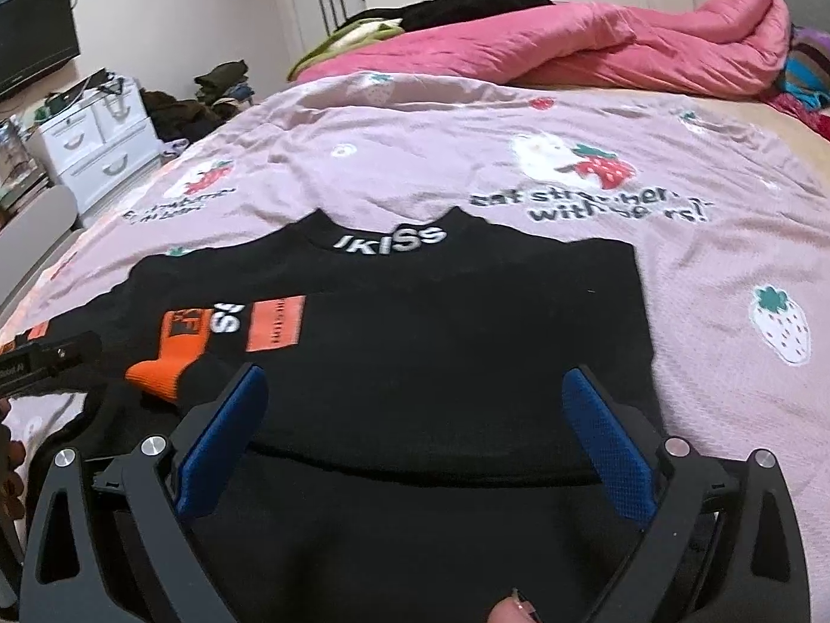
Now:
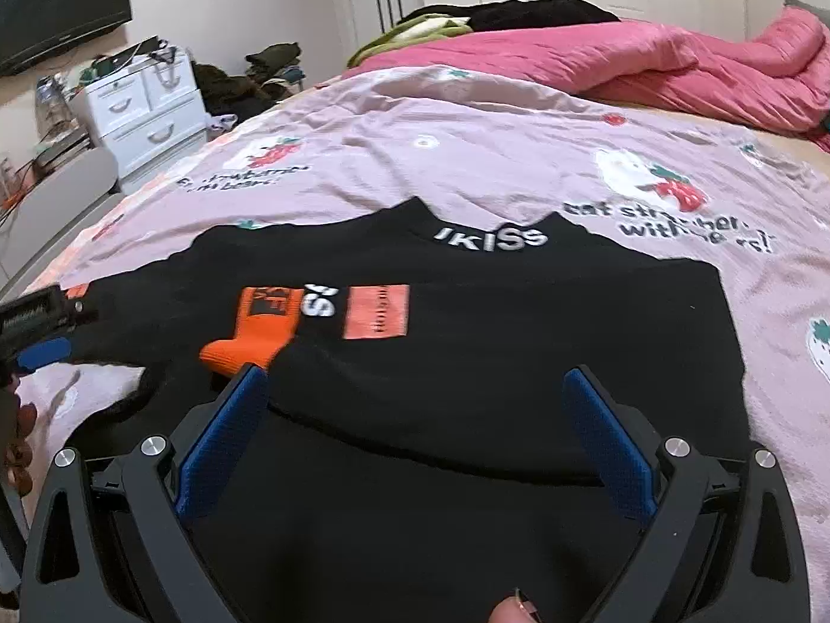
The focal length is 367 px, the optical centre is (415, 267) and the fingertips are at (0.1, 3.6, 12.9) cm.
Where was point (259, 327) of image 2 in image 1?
[176, 347]
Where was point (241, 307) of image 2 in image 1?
[163, 330]
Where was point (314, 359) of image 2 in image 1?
[215, 373]
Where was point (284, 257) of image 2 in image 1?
[202, 279]
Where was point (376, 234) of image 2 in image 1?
[281, 249]
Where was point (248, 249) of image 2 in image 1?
[172, 275]
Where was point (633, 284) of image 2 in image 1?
[534, 272]
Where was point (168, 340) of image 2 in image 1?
[106, 365]
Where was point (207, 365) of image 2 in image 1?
[135, 385]
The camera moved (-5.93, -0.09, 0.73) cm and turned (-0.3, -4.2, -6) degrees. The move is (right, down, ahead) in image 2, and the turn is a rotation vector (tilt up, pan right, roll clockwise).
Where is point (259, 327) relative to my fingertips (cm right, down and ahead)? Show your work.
Same point in image 1: (176, 347)
Lens distortion: too large to triangulate
Depth ≈ 22.9 cm
Right of the camera ≈ -10.5 cm
Down from the camera ≈ 4.1 cm
From the fingertips = (right, down, depth) − fingertips = (-10.5, 4.1, 22.9) − (0.1, 3.6, 12.9) = (-10.6, 0.5, 10.0) cm
Would the fingertips close on that exact spot? no
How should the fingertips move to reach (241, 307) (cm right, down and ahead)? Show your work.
Same point in image 1: (163, 330)
Lens distortion: too large to triangulate
Depth ≈ 24.6 cm
Right of the camera ≈ -12.7 cm
Down from the camera ≈ 2.9 cm
From the fingertips = (right, down, depth) − fingertips = (-12.7, 2.9, 24.6) − (0.1, 3.6, 12.9) = (-12.8, -0.7, 11.7) cm
Would the fingertips close on that exact spot? no
